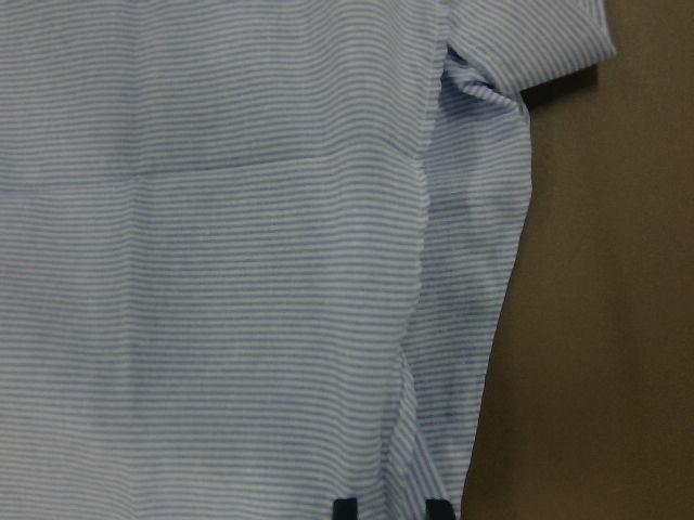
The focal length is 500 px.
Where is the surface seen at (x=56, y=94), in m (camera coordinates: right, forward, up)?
(-0.115, 0.198, 0.065)

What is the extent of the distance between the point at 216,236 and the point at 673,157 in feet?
0.582

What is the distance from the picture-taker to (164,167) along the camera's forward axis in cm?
18.7

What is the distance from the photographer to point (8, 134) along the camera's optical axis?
19.7 cm

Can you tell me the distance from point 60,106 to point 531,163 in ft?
0.615

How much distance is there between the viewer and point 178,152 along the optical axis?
0.186 m

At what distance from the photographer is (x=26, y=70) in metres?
0.200

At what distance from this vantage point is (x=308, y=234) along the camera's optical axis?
174 millimetres

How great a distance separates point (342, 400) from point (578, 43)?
15.9cm

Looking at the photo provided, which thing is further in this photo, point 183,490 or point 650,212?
point 650,212

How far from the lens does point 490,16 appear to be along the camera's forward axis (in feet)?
0.641

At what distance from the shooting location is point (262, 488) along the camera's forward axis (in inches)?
6.33

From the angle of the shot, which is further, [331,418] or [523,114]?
[523,114]

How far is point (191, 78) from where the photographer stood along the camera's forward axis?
0.615 feet

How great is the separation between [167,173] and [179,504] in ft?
0.378

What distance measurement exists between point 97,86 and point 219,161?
0.061 m

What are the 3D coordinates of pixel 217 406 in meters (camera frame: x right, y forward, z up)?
(-0.044, 0.168, -0.050)

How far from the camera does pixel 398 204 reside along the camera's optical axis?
0.169 meters

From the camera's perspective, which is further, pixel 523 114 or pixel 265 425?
pixel 523 114

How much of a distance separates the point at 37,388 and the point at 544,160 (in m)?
0.208

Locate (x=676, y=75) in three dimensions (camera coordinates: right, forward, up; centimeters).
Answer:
(13.0, 19.9, 7.3)
